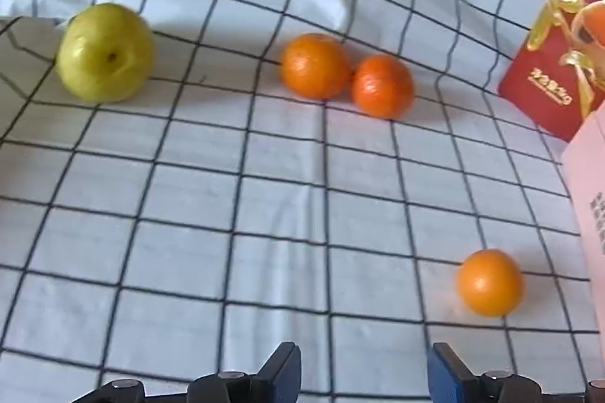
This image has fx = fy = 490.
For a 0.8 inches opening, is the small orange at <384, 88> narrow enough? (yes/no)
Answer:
No.
